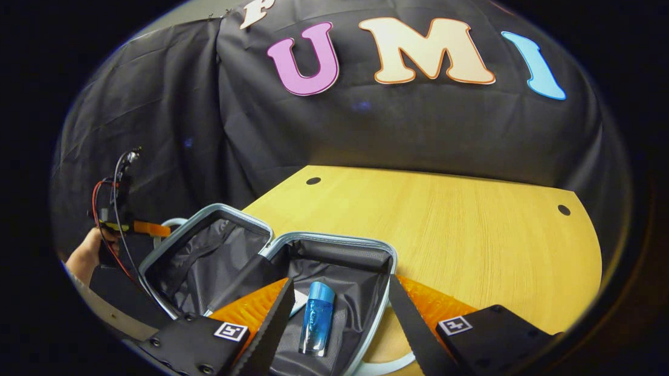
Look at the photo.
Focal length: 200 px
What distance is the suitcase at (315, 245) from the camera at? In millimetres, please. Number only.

343

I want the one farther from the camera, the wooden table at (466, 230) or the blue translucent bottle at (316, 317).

wooden table

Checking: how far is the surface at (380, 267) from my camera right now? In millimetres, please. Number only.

292

